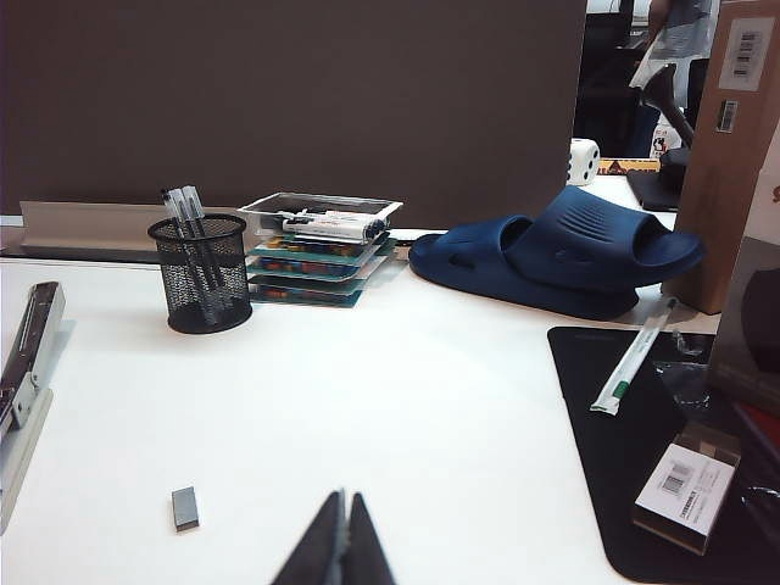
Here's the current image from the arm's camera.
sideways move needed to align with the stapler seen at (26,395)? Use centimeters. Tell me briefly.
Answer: For the stapler seen at (26,395): 27.3 centimeters to the left.
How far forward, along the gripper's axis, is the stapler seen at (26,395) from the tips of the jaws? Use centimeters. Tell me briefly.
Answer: About 24.5 centimeters.
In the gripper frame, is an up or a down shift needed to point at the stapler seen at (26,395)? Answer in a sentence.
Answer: In the gripper's frame, the vertical direction toward the stapler seen at (26,395) is down.
